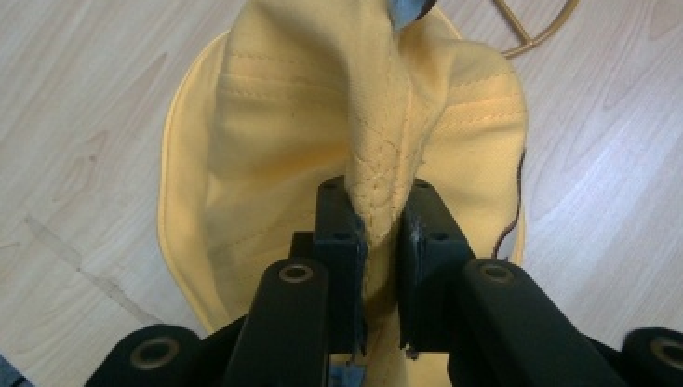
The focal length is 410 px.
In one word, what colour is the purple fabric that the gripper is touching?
Yellow
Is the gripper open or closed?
Closed on the fabric
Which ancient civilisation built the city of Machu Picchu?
Machu Picchu was built by the Inca civilisation, in the fifteenth century.
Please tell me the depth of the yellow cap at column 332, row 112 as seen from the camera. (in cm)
around 12 centimetres
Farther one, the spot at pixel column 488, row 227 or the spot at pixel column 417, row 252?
the spot at pixel column 488, row 227
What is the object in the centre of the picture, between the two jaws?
It is a piece of stitched fabric that appears to be a hat.
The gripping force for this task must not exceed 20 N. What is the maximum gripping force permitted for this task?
20 N
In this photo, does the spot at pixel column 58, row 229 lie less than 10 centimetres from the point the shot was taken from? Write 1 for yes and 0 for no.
0
